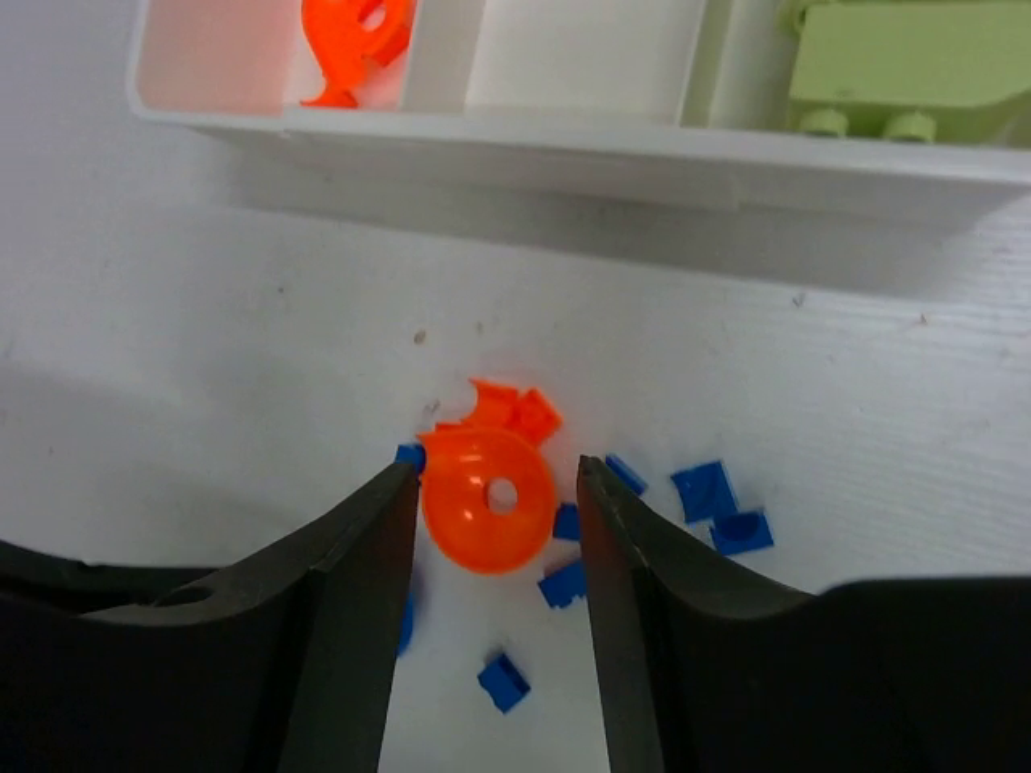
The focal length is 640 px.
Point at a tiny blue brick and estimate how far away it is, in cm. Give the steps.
Location: (503, 680)
Edges: (488, 663), (517, 702)
Size in pixels = √((517 − 488)² + (702 − 663)²) = 49 px
Actual size ≈ 1.6 cm
Distance = focal length × actual size ÷ size in pixels = 640 × 1.6 ÷ 49 = 20.9 cm
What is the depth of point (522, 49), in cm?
21.8
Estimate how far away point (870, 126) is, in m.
0.127
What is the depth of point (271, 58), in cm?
25.3
